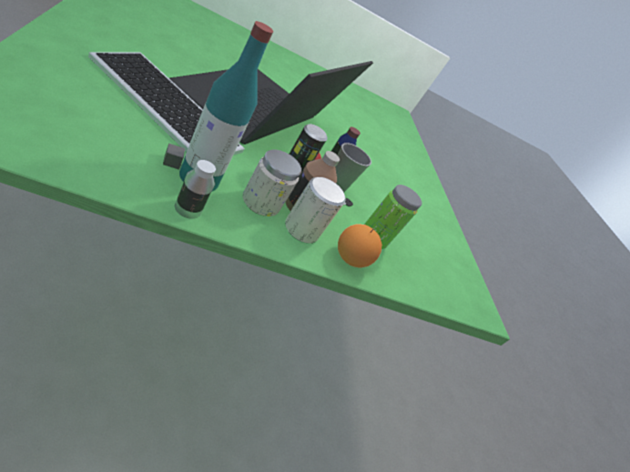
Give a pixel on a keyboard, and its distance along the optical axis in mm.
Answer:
(153, 94), 886 mm

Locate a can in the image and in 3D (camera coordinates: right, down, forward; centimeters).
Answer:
(314, 210), at (-0.1, -4.6, 76.6)

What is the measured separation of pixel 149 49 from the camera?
1044 mm

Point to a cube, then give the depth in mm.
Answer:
[174, 156], 765 mm

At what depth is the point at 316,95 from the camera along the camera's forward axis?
98.8 cm

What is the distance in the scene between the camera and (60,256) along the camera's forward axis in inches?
56.73

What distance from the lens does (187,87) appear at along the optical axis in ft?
3.223

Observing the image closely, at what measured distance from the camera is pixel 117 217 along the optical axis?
2.200ft

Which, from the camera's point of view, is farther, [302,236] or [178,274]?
[178,274]

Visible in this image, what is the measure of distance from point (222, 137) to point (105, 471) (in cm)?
94.2

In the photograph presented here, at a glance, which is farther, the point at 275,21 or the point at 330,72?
the point at 275,21

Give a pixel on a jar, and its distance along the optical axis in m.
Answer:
(394, 213), 0.861 m

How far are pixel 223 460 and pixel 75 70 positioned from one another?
108.9 centimetres

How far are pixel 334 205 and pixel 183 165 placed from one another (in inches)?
11.01

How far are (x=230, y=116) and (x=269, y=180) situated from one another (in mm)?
132

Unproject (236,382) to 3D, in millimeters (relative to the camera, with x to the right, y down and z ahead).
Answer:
(-263, 488, 1447)

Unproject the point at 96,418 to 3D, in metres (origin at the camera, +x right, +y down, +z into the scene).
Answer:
(-0.595, 0.497, 1.171)

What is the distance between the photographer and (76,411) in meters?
1.159

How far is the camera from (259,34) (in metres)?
0.616

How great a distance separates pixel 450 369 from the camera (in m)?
2.018

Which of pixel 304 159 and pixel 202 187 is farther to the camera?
pixel 304 159
